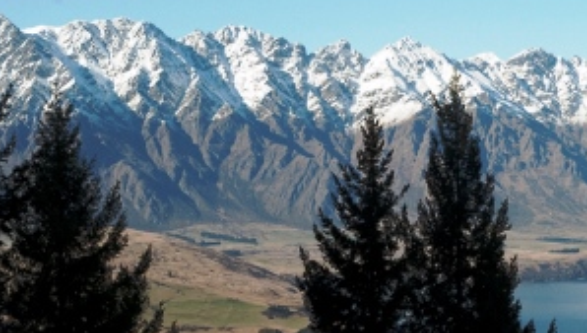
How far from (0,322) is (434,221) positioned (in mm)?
11238

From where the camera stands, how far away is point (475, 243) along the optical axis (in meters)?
27.5

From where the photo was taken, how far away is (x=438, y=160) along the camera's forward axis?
1126 inches

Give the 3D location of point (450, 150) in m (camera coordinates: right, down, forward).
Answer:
(4.29, -0.43, 28.37)

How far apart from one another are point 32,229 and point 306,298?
6.76 m

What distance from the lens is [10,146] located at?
25343 millimetres

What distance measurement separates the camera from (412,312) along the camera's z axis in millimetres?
26294

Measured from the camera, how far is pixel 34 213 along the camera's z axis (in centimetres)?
2411

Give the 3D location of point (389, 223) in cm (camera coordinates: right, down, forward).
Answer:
(238, 142, 2595)

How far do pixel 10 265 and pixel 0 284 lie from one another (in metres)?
0.99

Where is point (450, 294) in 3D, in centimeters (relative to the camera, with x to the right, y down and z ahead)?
(403, 330, 2672)

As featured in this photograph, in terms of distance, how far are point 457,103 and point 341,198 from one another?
519 cm

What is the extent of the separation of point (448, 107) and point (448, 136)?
3.67 feet

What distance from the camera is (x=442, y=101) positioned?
29968 mm

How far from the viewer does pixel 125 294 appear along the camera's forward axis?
25.0 meters

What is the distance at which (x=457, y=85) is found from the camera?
102 ft

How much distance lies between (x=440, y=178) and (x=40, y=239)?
10.6m

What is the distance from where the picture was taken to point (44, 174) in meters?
24.5
